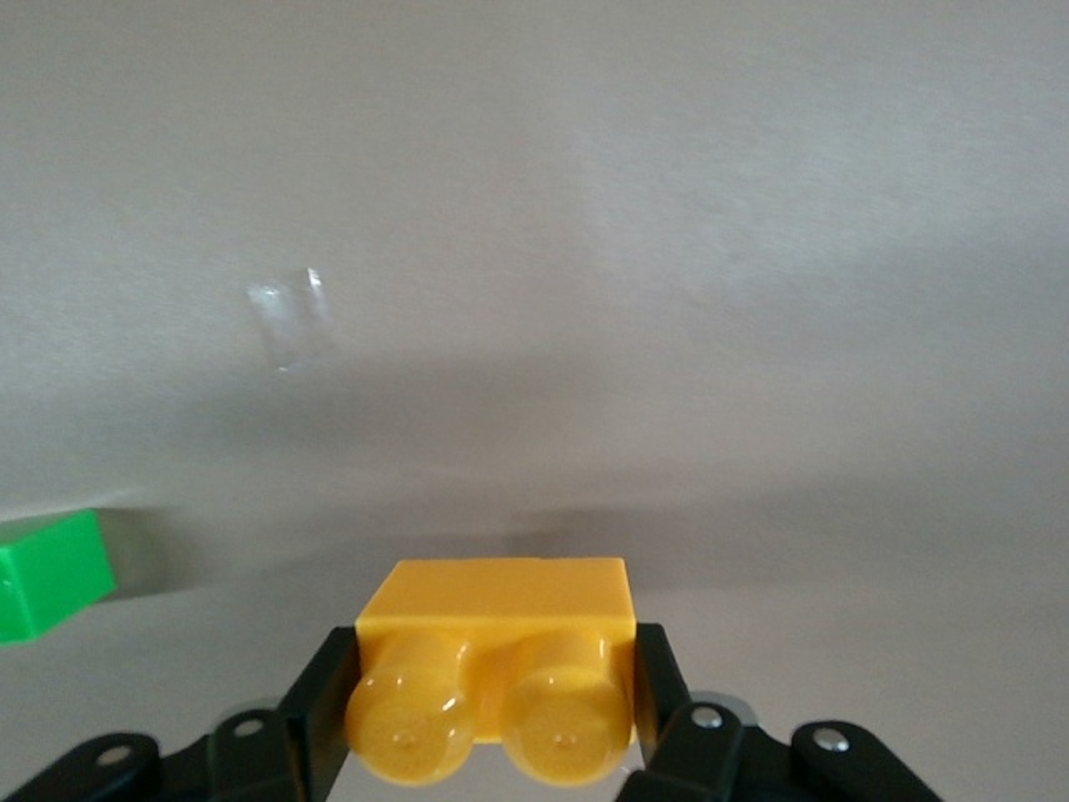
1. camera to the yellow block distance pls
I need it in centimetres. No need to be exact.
14 cm
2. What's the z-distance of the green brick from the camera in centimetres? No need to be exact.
21 cm
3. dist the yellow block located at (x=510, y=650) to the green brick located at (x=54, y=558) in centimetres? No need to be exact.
17 cm
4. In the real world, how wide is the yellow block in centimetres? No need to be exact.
6 cm
